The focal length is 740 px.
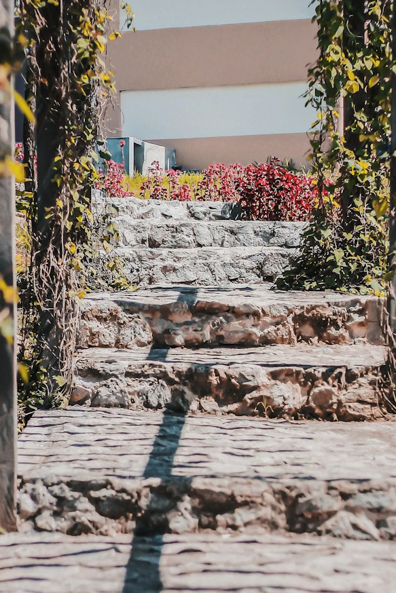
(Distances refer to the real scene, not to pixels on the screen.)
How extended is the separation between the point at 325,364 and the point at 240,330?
0.68 m

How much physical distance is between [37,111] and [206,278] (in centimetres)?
247

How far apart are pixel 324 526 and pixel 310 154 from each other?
3121mm

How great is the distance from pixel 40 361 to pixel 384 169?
233 centimetres

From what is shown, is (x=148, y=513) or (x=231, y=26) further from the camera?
(x=231, y=26)

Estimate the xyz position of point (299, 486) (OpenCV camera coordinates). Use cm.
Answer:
(37, 70, 271)

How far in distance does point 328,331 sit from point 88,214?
1.51 metres

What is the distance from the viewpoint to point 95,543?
8.98 ft

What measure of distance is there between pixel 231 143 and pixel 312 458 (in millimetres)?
7934

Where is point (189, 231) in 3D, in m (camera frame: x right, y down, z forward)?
(-0.07, -0.57, 6.45)

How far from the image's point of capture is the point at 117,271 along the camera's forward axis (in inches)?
211

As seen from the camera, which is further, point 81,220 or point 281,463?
point 81,220

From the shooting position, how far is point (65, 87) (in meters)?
3.68

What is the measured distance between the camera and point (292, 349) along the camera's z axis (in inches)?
162

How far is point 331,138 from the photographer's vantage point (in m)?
4.73

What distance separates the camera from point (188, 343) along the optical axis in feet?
13.9

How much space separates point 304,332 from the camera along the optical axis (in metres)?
4.27

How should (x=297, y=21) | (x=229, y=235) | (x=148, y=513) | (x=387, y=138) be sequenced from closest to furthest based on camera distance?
(x=148, y=513), (x=387, y=138), (x=229, y=235), (x=297, y=21)

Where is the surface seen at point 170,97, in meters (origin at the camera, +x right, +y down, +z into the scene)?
(-0.40, -2.88, 10.75)

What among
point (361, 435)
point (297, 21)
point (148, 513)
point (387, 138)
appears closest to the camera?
point (148, 513)

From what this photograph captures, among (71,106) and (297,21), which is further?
(297,21)

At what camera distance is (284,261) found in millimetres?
5998

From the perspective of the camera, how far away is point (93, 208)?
440 centimetres
